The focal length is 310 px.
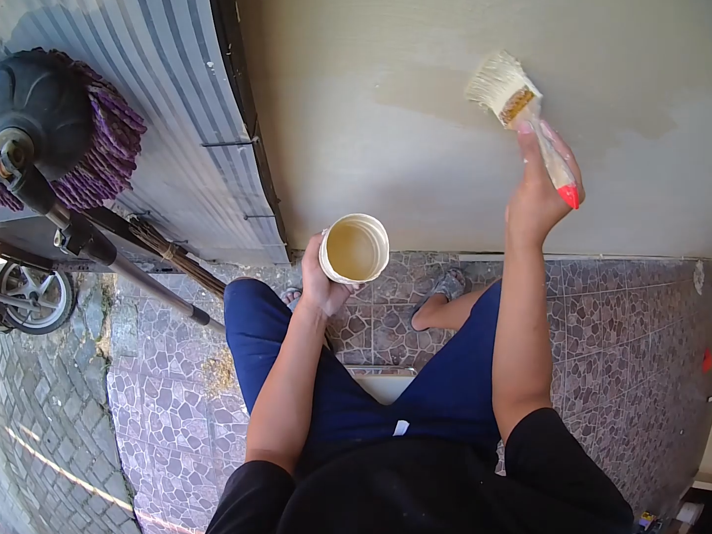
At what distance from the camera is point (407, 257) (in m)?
1.077

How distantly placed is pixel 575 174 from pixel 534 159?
5.0 cm

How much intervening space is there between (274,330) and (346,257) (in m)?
0.162

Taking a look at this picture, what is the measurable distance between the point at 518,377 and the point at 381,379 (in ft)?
0.913

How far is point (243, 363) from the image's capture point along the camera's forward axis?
1.531ft

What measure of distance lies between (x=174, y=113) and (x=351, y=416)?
1.579ft

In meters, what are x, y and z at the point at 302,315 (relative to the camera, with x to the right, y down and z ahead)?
(-0.081, 0.073, 0.456)

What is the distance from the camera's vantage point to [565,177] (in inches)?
9.71

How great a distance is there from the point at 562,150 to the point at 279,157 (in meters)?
0.407

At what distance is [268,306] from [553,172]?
17.63 inches

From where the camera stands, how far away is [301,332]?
17.62 inches

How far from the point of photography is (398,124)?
0.373 metres

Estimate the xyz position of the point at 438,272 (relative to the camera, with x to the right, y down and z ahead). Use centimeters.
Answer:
(29.6, 2.2, 106.1)

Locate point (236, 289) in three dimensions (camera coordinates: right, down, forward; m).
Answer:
(-0.210, 0.040, 0.505)

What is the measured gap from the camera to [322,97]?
320mm

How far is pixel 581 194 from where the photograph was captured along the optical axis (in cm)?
25.3

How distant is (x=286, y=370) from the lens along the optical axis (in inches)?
16.70

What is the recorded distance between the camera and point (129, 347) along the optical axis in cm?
91.6
